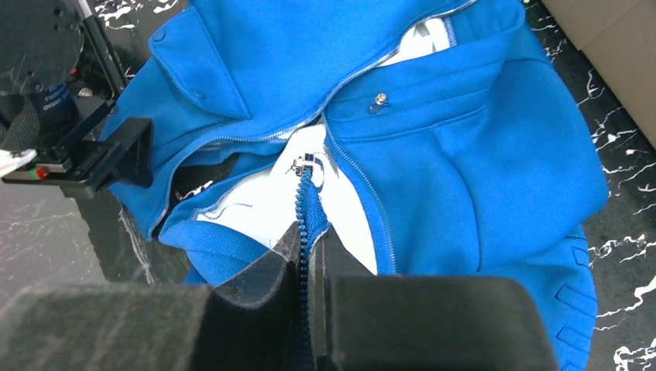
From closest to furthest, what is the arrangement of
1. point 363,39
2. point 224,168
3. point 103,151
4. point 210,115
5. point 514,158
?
1. point 103,151
2. point 514,158
3. point 363,39
4. point 210,115
5. point 224,168

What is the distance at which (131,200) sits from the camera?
365 millimetres

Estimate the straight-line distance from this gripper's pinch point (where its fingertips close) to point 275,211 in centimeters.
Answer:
17.3

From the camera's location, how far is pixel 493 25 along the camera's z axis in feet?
1.079

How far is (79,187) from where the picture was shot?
0.234m

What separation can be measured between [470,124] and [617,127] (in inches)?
6.07

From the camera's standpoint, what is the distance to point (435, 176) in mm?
294

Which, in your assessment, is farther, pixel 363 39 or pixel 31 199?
pixel 31 199

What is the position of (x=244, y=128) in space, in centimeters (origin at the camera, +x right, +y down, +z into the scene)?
(-8.7, -6.2, 34.4)

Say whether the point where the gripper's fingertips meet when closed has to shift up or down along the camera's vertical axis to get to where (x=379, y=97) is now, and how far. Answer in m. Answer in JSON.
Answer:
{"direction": "up", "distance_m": 0.102}

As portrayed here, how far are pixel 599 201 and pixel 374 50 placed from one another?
0.232 m

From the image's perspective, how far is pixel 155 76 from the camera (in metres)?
0.376

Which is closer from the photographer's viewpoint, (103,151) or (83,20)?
(103,151)

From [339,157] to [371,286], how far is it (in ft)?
0.928

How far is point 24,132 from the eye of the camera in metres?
0.221

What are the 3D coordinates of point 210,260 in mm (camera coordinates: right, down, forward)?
(-90, 54, 256)

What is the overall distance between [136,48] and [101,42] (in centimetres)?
5.0

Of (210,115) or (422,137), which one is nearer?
(422,137)

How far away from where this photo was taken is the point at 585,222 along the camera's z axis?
12.95 inches

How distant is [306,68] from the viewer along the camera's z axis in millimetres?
348

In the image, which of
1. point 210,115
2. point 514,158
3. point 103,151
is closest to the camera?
point 103,151

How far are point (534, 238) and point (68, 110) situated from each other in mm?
374

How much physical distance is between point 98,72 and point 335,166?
13.41 inches

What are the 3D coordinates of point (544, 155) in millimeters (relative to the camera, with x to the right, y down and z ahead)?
(184, -28, 284)

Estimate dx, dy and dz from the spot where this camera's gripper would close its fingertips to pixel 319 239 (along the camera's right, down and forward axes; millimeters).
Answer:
(5, 0, -34)

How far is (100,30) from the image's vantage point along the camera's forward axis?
43.0cm

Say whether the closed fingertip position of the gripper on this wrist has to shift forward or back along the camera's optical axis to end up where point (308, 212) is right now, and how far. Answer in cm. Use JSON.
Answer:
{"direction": "back", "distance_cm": 2.3}
